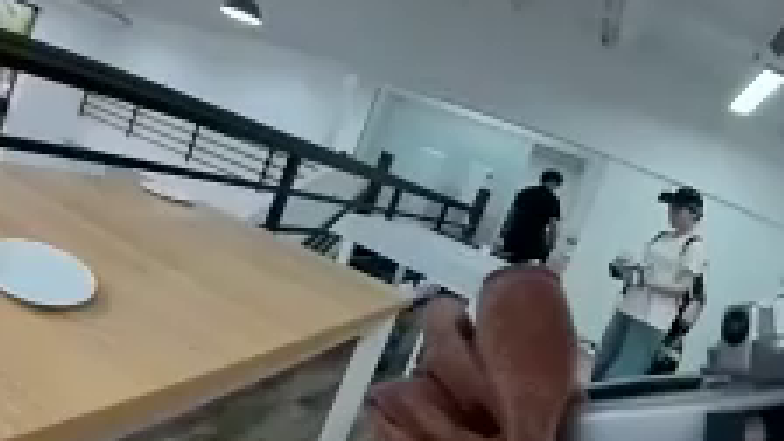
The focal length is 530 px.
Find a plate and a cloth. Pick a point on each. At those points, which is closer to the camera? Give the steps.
Plate: at (43, 274), depth ≈ 52.8 cm
Cloth: at (470, 425), depth ≈ 16.6 cm
Depths: 16.6 < 52.8
Closer to the camera: cloth
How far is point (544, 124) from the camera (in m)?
5.399
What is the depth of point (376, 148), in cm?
600.7
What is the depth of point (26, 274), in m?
0.512
